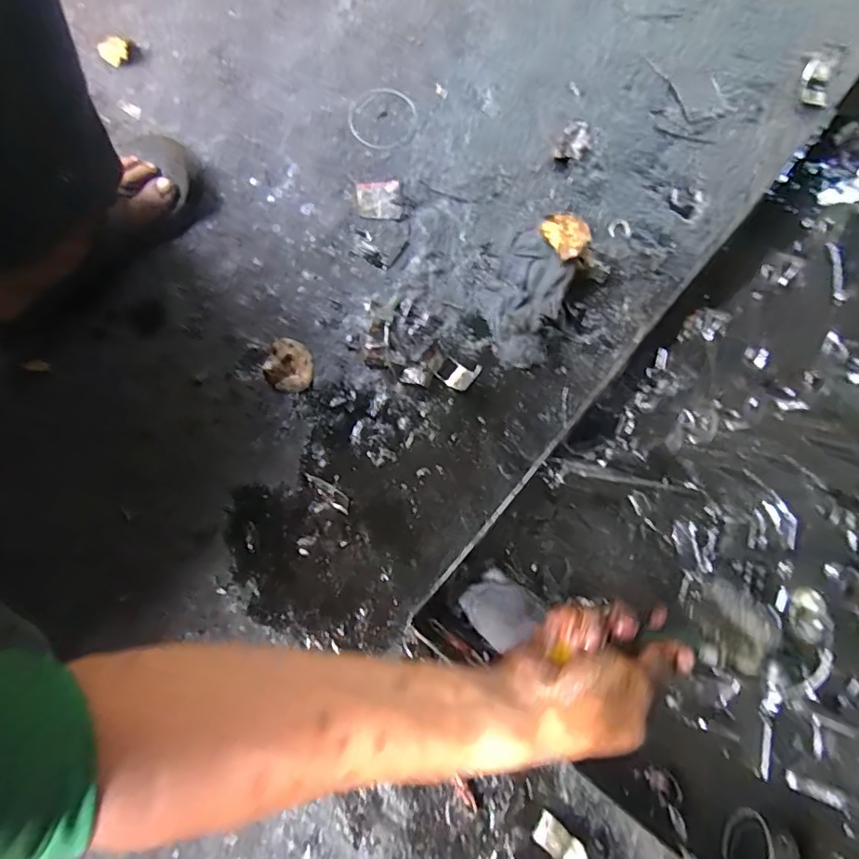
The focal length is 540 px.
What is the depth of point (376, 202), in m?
0.607
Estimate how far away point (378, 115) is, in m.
0.624
